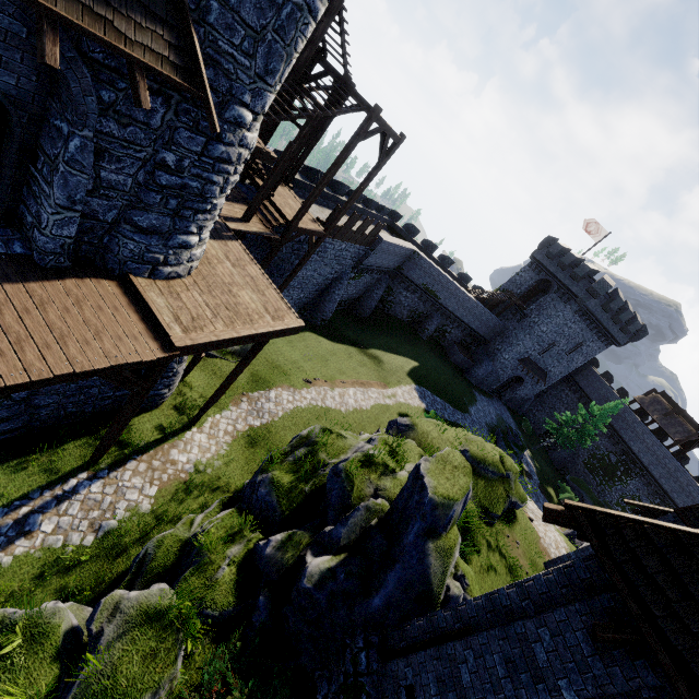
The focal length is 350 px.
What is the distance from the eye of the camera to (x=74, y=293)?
735 cm

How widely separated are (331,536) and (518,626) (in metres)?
4.46

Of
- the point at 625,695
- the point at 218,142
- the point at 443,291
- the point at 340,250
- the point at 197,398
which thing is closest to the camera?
the point at 625,695

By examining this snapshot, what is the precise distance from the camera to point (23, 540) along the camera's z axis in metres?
8.73

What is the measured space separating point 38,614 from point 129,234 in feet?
26.5

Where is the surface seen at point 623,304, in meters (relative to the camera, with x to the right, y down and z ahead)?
(28.13, -4.66, 35.94)

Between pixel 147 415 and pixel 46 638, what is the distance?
702 centimetres

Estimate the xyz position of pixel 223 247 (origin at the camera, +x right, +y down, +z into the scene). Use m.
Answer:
(-4.41, -3.57, 12.22)

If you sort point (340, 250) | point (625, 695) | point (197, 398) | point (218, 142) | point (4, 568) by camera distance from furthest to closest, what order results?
1. point (340, 250)
2. point (197, 398)
3. point (4, 568)
4. point (218, 142)
5. point (625, 695)

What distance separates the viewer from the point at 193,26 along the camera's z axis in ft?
18.5

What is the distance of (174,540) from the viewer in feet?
29.8

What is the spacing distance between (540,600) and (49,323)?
1008 cm

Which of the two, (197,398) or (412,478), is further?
(197,398)

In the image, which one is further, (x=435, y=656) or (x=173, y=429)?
(x=173, y=429)

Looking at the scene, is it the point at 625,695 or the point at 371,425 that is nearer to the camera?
the point at 625,695

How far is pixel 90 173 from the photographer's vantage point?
648 cm

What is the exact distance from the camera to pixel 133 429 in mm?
12086

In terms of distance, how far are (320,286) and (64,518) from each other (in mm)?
21308

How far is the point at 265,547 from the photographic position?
8742 mm

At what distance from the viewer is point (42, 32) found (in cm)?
428

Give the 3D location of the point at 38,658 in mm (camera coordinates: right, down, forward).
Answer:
(-5775, 5735, 6496)

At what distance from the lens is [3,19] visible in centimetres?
506

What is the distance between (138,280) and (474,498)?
1469 centimetres
